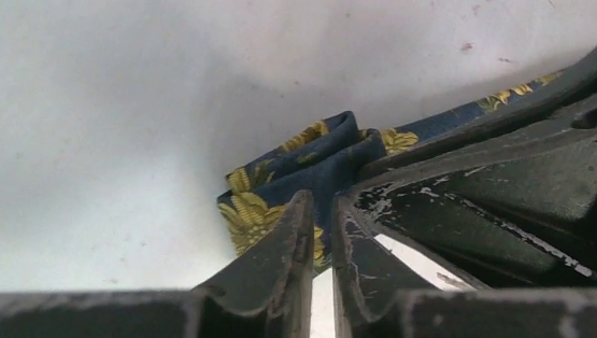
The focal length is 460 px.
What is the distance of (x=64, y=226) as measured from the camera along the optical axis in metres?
0.152

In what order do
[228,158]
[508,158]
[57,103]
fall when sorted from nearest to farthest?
[508,158] → [57,103] → [228,158]

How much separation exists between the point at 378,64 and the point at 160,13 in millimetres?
94

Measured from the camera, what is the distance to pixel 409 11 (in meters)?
0.207

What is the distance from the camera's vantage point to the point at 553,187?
125mm

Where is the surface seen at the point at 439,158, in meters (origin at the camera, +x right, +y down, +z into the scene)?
(0.044, -0.003, 0.140)

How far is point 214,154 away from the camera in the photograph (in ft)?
0.567

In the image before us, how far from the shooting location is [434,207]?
142mm

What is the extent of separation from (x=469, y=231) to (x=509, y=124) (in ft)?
0.121

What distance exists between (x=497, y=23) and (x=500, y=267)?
0.496 ft

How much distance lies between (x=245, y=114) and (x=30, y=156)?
7.1 cm

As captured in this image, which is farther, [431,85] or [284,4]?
[431,85]

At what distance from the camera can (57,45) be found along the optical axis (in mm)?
144

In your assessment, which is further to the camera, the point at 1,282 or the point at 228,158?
the point at 228,158

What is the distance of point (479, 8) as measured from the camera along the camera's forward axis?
229 mm

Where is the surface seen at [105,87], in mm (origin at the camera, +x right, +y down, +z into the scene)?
(-62, -26, 152)

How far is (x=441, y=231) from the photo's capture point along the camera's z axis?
144 millimetres

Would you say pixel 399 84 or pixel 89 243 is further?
pixel 399 84

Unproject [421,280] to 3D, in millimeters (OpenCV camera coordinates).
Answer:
(23, 20, 84)

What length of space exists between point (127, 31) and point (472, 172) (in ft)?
0.387

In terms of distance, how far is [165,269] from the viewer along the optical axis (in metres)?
0.170

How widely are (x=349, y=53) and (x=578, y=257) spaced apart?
0.116 meters

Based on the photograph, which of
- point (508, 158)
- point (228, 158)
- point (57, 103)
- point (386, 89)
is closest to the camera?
point (508, 158)
